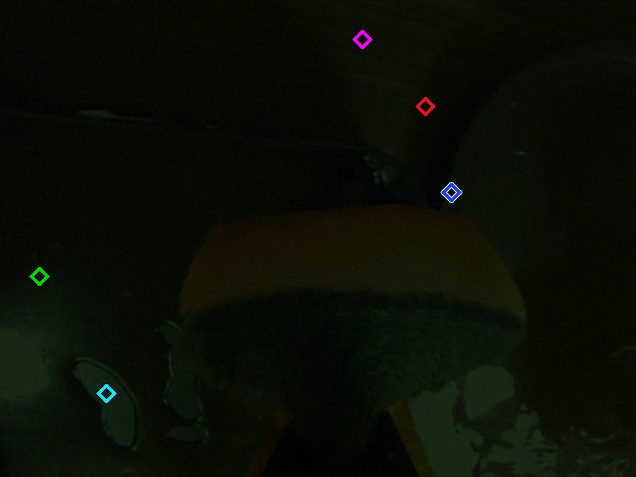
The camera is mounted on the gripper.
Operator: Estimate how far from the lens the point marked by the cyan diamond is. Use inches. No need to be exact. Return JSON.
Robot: {"answer_in": 8}
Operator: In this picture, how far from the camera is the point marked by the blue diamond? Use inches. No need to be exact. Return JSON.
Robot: {"answer_in": 7}
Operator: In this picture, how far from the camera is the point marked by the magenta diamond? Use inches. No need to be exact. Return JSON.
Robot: {"answer_in": 6}
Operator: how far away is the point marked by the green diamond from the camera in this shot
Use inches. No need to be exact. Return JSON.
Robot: {"answer_in": 7}
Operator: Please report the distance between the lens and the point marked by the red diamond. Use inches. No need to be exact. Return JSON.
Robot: {"answer_in": 7}
